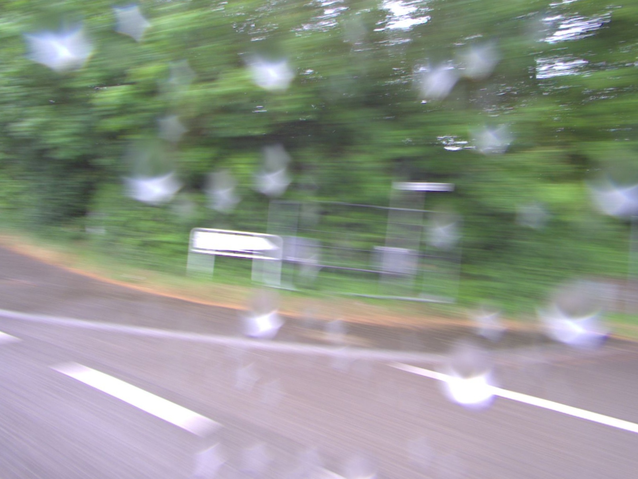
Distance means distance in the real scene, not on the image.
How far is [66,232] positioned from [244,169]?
6.72m

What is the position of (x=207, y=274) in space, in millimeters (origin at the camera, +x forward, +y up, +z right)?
(8187, -698, -2304)

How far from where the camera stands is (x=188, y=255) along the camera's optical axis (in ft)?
28.5

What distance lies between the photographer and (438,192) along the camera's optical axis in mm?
8288

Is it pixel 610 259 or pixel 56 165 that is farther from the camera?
pixel 56 165

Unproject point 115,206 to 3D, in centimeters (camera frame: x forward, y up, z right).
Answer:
(989, 77, -507)

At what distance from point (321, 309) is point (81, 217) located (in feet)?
27.4

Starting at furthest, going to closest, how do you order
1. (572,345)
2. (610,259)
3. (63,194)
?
(63,194) > (610,259) > (572,345)

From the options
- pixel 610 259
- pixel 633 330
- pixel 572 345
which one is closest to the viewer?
pixel 572 345

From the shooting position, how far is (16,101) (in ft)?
32.9

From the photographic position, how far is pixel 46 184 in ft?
36.9

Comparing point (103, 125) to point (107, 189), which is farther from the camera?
point (107, 189)

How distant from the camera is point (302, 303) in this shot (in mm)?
7589

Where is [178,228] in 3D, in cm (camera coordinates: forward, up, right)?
(876, 24, -312)

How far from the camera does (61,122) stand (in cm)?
915

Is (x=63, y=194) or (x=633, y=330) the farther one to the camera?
(x=63, y=194)

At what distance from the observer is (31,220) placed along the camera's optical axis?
11259mm

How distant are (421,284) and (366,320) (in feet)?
5.68

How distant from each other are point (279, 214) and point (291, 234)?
484 mm

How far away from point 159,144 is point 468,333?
23.6 ft

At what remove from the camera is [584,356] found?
247 inches

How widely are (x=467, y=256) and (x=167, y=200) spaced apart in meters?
7.05

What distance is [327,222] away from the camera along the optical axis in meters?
8.77
